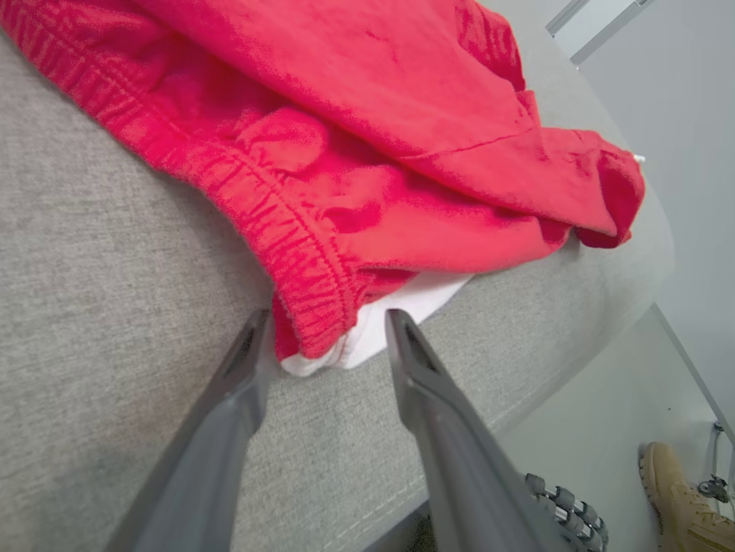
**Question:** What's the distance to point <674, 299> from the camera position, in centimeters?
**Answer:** 76.7

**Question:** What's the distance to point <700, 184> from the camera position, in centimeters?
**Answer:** 71.0

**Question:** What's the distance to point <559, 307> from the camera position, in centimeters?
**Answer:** 23.8

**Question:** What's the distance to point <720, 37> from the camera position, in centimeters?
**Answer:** 65.9

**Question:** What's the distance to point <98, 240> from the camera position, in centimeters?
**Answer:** 9.4

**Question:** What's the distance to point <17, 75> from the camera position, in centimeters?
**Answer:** 9.2

